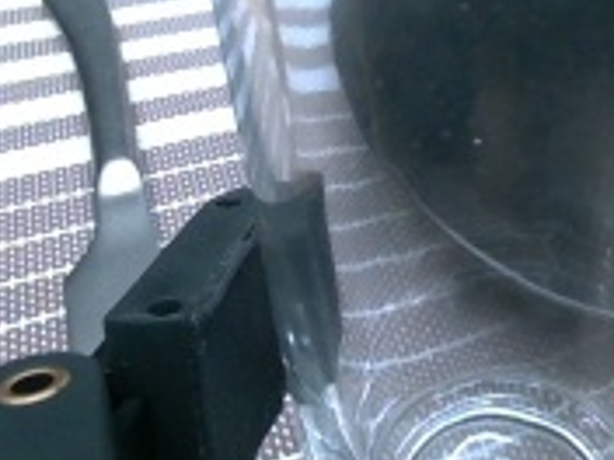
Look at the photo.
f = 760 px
What's the length of the vector from the knife at pixel <116, 175> to the spot at pixel <193, 350>, in meters? Round it. About 0.13 metres.
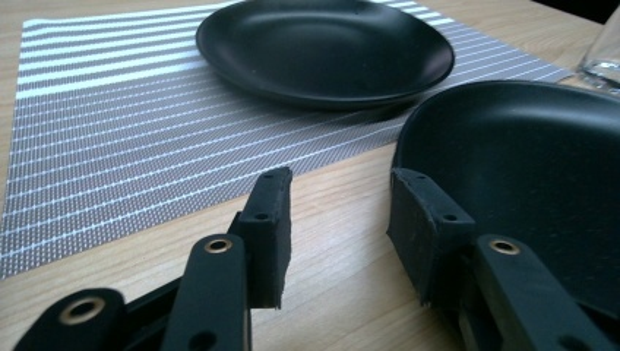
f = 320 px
What's the length of the vector from the mat at pixel <110, 125> to the spot at pixel <271, 136>, in meters? Round it. About 0.11 metres.
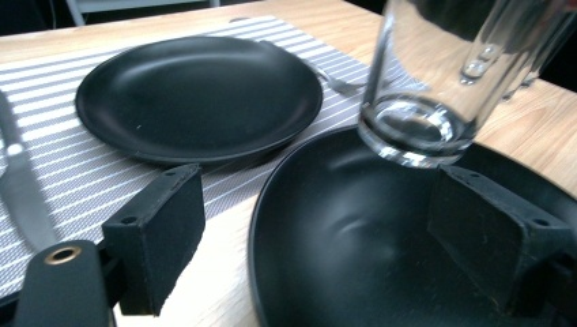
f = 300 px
What's the length of the vector from the spot at pixel <268, 255> to the spot at pixel <392, 243>, in meters? Round it. About 0.08 metres.
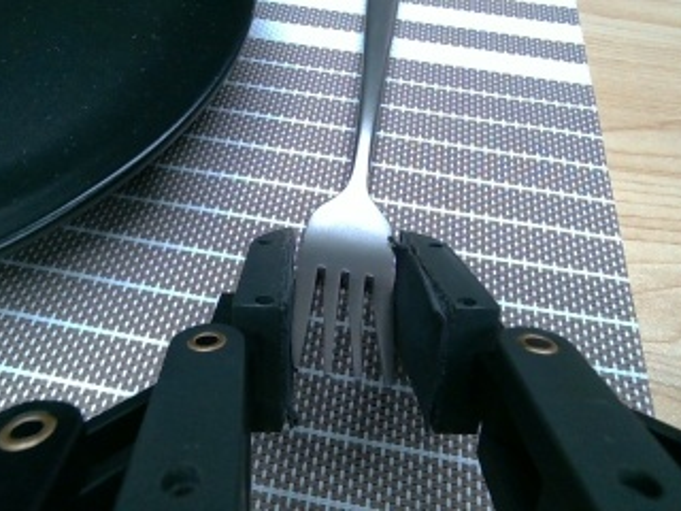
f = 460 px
What's the length of the vector from the silver fork at pixel <358, 228> to the striped placemat at pixel <518, 137>, in meters? Round it. About 0.07 metres.
